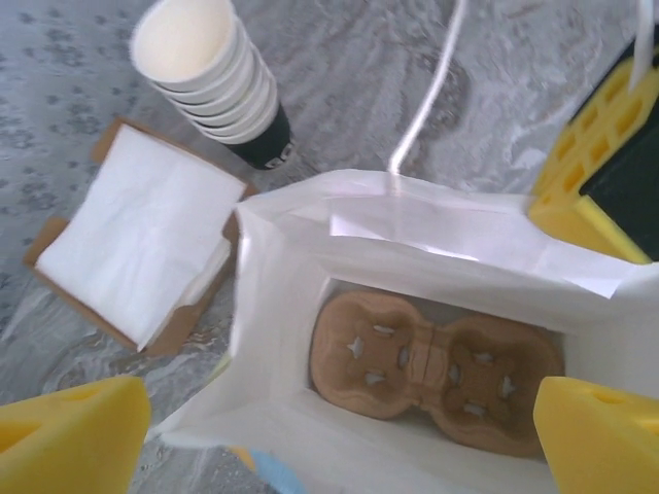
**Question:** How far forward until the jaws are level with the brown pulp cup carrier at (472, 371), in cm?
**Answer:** That'd be 21.8cm.

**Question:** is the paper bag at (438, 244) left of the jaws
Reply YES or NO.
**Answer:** NO

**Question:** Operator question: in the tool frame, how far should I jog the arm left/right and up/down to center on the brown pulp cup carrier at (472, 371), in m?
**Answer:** It's 0.123m to the right and 0.190m down.

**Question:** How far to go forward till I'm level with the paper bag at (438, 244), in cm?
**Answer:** 9.4cm ahead.

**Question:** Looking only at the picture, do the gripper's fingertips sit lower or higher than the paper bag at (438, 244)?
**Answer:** The gripper's fingertips are lower in the picture.

